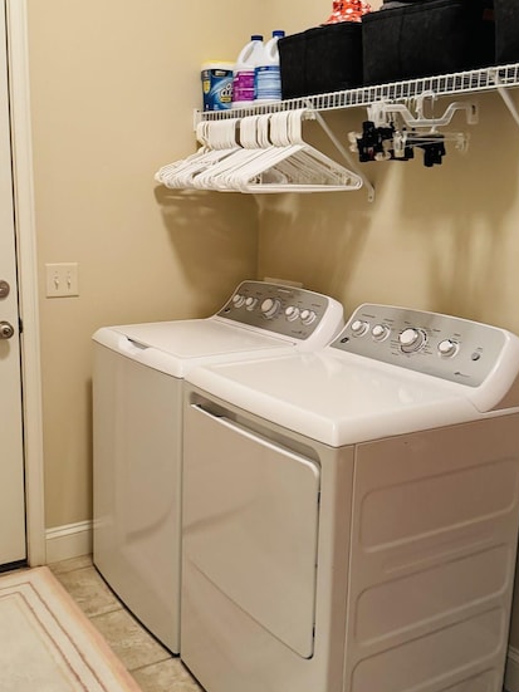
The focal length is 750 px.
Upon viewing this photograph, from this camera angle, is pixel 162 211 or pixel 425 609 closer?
pixel 425 609

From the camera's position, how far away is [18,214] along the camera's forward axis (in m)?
2.55

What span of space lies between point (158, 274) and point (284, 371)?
1016mm

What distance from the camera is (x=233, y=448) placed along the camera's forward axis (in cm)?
187

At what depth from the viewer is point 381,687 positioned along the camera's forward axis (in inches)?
69.6

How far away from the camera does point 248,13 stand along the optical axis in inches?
116

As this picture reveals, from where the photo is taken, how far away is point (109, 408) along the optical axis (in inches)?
100.0

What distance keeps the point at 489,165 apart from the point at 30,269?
5.01 ft

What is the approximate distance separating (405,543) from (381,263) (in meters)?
1.04

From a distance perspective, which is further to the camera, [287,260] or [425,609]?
[287,260]

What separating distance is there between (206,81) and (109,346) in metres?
1.07

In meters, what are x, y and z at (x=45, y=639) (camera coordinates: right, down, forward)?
(-0.67, 0.92, 2.34)

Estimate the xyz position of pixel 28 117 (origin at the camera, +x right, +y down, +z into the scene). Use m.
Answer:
(-0.78, -0.77, 2.51)

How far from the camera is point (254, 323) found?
2696 millimetres

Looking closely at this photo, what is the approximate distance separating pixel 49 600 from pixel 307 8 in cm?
228

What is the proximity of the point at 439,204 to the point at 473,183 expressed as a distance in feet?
0.44

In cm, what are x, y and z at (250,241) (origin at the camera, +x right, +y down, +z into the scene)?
(-4, -43, 310)

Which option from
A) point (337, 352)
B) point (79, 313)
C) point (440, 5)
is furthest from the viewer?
point (79, 313)

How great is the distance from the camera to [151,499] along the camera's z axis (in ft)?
7.61

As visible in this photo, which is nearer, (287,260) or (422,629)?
(422,629)

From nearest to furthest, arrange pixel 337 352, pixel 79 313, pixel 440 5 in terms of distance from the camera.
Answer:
pixel 440 5 → pixel 337 352 → pixel 79 313

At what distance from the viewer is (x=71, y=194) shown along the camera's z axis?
8.65ft

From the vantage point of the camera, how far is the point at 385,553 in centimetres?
170
